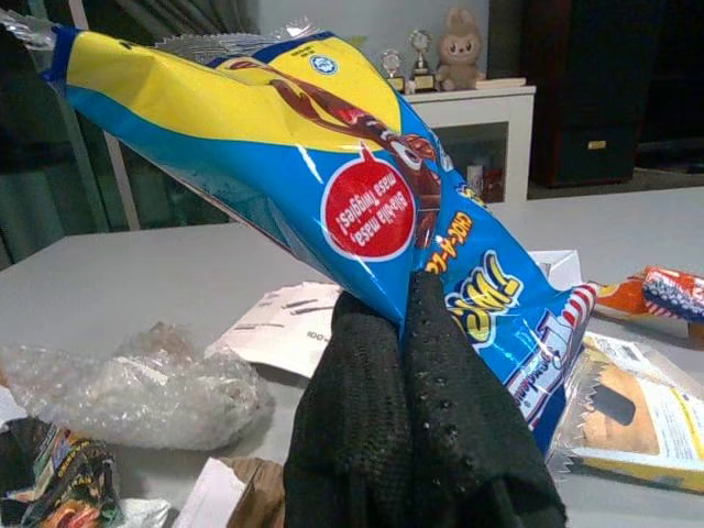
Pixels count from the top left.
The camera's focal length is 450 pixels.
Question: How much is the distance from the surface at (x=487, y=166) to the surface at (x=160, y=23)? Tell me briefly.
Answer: It's about 102.0 centimetres.

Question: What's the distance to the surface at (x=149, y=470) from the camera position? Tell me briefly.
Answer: Roughly 25.0 centimetres.

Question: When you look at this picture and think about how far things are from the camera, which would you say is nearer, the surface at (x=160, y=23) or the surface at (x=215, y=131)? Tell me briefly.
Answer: The nearer one is the surface at (x=215, y=131).

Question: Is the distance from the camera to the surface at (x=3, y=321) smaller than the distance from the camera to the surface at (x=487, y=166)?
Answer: Yes

